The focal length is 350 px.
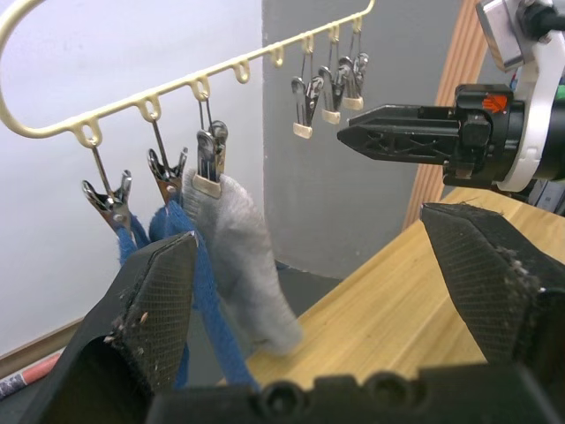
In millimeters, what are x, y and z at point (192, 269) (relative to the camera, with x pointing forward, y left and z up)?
(104, 27, -17)

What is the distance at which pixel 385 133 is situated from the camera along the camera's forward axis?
20.7cm

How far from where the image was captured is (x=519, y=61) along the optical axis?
6.94 inches

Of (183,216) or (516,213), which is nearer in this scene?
(183,216)

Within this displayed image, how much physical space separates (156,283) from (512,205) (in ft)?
1.910

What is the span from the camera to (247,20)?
2.992ft

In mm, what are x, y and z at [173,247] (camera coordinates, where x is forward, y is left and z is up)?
(90, 28, -9)

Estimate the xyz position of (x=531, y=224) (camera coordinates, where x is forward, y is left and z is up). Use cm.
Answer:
(48.6, -35.0, -1.6)

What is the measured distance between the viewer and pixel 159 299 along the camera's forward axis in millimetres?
77

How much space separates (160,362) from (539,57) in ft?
0.694

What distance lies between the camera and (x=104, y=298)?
7.0 centimetres

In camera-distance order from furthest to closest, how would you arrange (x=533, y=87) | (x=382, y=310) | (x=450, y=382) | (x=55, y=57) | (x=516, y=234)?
(x=55, y=57) > (x=382, y=310) > (x=533, y=87) > (x=516, y=234) > (x=450, y=382)

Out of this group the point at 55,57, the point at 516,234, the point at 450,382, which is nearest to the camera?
the point at 450,382

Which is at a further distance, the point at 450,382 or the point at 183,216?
the point at 183,216

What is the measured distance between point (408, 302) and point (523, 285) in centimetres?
34.4

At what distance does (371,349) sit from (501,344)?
0.275m

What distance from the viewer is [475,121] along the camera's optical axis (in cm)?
18.9

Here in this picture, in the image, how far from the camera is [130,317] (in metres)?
0.065

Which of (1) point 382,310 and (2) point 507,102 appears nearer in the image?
(2) point 507,102

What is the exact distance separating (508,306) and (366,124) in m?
0.162

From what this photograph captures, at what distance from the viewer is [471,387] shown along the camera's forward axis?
0.052 m

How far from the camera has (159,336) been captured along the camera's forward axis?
75mm
